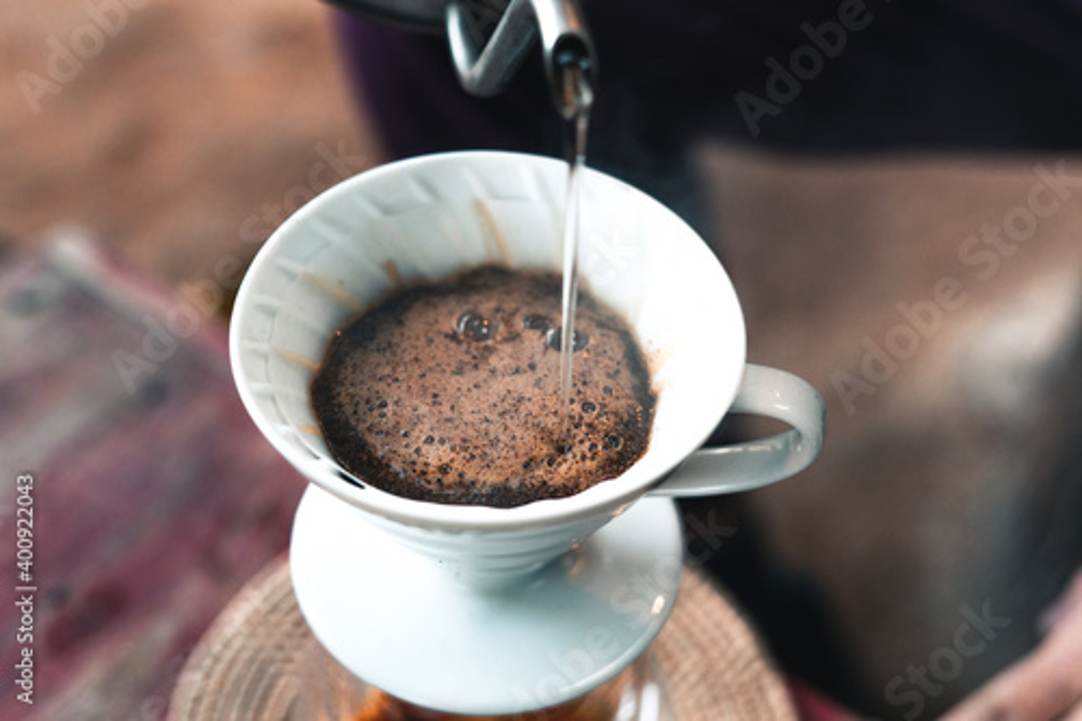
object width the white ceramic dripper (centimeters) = 12.5
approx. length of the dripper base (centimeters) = 8.8
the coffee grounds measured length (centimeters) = 7.8
